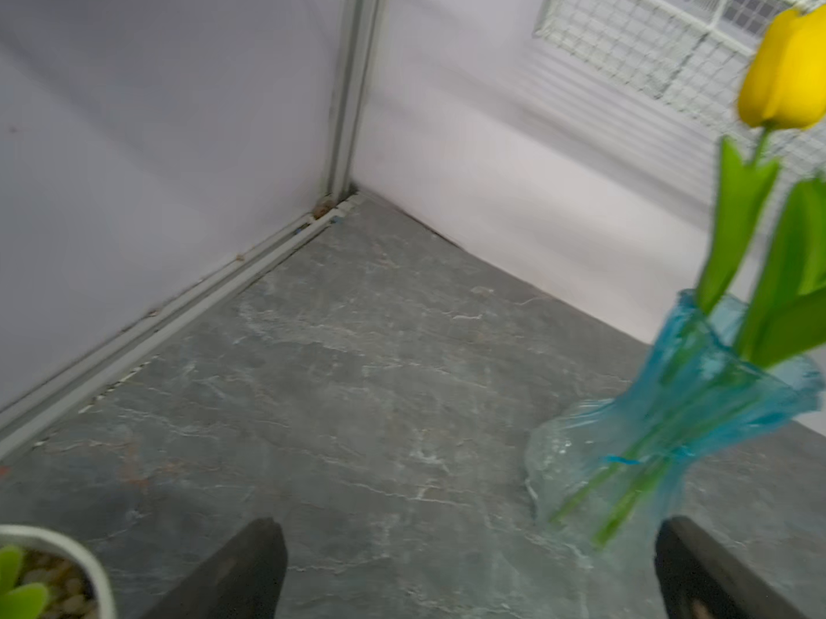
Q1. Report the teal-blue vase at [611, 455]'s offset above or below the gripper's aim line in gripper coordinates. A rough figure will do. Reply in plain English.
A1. The TCP, moving up or down in the tool frame to center on the teal-blue vase at [611, 455], needs to go 11 cm down.

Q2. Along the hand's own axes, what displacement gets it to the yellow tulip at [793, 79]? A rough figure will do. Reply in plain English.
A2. Go 14 cm right, 10 cm up and 12 cm forward.

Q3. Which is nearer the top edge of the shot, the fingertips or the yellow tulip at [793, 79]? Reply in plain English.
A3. The yellow tulip at [793, 79] is closer to the top edge than the fingertips.

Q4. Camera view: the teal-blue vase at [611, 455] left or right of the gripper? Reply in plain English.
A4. Right.

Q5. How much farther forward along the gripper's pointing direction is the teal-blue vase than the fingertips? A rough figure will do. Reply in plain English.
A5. About 13 cm.

